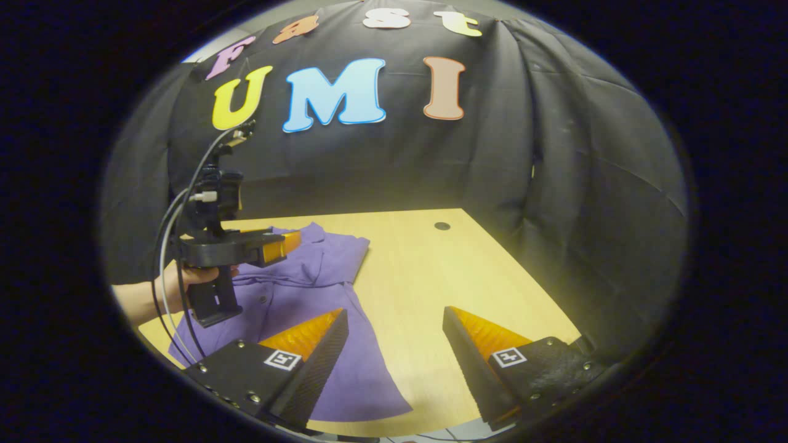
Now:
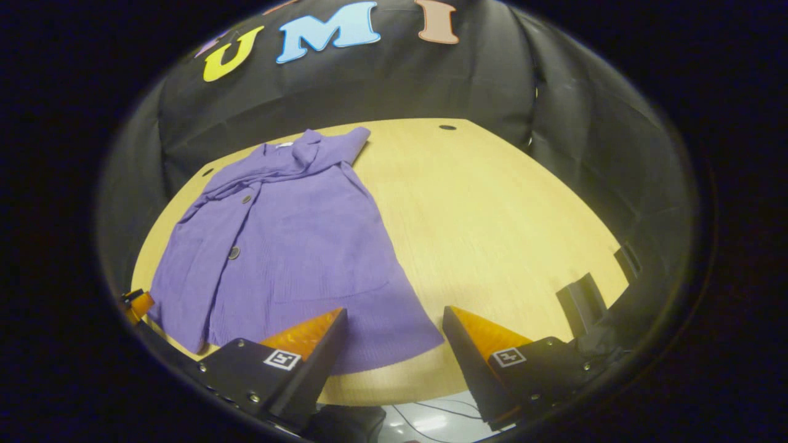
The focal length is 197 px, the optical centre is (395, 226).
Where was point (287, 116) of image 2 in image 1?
[293, 197]
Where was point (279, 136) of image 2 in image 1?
[285, 216]
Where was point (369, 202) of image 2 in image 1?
[366, 327]
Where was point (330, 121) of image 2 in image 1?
[333, 208]
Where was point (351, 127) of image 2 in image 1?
[352, 225]
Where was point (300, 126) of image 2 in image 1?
[304, 210]
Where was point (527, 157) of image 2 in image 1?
[512, 260]
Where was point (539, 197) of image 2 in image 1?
[511, 311]
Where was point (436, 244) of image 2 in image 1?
[414, 364]
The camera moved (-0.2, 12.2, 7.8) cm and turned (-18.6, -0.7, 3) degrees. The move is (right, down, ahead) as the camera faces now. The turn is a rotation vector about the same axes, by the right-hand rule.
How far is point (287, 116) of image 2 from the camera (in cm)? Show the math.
Same point in image 1: (293, 197)
Lens distortion: too large to triangulate
Depth ≈ 49.5 cm
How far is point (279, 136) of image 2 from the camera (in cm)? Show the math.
Same point in image 1: (285, 216)
Lens distortion: too large to triangulate
Depth ≈ 54.9 cm
